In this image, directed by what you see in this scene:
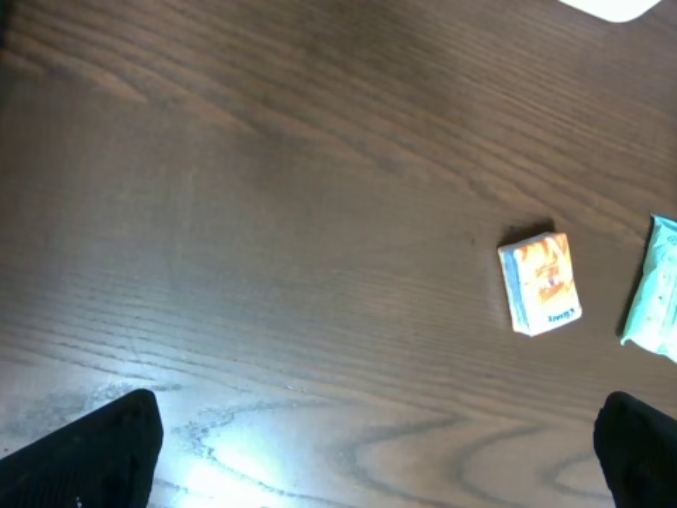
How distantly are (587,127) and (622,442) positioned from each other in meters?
0.38

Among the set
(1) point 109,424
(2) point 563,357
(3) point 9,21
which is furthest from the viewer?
(2) point 563,357

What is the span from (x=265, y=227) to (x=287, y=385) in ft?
0.38

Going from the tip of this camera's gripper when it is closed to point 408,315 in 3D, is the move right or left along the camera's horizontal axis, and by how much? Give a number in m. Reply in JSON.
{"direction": "right", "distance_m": 0.049}

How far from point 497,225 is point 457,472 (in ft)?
0.69

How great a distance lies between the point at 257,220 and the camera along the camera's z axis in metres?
0.33

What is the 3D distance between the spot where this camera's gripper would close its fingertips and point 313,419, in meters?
0.27

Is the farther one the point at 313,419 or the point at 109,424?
the point at 313,419

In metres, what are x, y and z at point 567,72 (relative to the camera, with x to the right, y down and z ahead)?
(0.201, -0.159, 0.384)

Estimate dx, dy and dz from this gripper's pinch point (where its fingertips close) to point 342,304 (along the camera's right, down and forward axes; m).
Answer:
(-0.004, 0.004, 0.252)

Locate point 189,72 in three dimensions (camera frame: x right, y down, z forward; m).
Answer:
(-0.099, -0.122, 0.317)

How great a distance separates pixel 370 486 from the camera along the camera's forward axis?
0.36 meters

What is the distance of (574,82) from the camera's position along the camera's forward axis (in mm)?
386

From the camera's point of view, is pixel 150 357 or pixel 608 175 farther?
pixel 608 175

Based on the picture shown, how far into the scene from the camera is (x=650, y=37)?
403 mm

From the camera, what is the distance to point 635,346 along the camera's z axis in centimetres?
41.4

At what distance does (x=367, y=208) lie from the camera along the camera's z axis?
0.35 m

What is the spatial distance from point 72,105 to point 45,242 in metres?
0.09

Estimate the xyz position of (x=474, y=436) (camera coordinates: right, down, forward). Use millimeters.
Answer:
(115, 154, 377)

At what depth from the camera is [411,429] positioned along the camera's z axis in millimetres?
364

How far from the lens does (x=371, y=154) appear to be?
347mm

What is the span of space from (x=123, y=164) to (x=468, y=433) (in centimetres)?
33.2

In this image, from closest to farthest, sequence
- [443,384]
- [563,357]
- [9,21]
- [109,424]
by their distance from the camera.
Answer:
[109,424] < [9,21] < [443,384] < [563,357]

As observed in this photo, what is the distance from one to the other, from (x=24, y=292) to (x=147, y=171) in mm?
106

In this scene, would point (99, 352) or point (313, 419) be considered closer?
point (99, 352)

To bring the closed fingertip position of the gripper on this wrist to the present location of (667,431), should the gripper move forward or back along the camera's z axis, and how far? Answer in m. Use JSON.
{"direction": "back", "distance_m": 0.025}

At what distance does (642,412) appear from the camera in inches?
3.00
